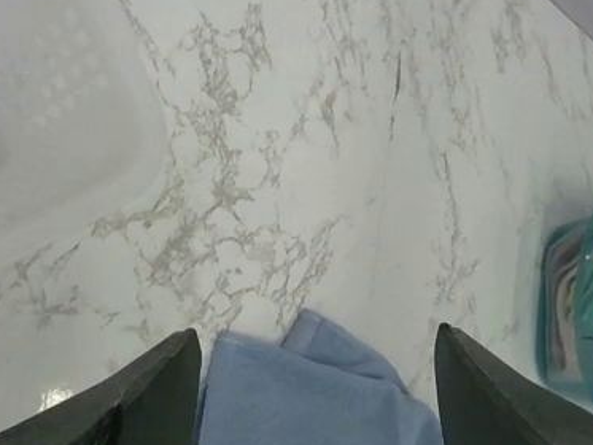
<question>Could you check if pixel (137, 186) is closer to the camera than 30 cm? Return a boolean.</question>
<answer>False</answer>
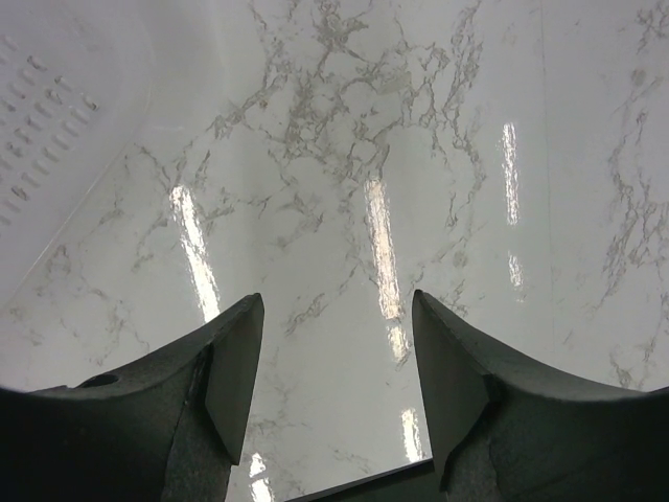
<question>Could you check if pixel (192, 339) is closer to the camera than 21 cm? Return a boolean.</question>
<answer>True</answer>
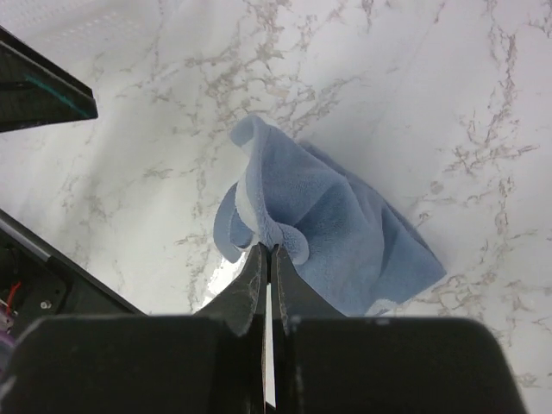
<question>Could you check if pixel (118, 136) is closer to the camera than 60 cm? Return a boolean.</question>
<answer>True</answer>
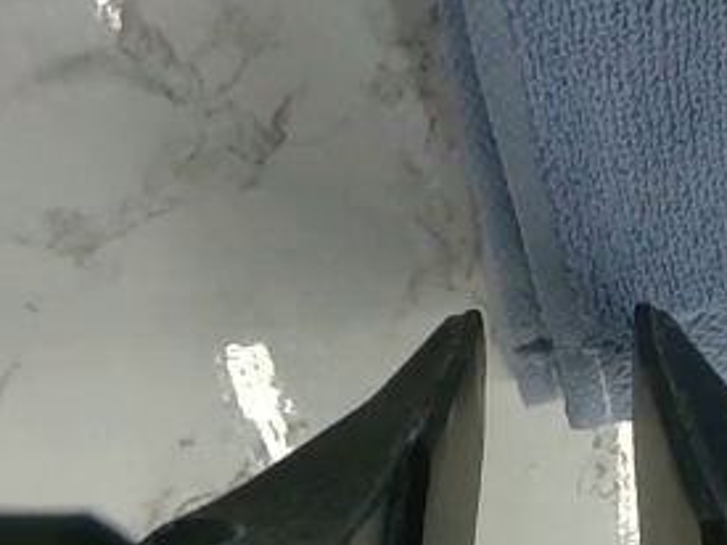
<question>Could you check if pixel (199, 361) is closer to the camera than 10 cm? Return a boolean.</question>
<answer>False</answer>
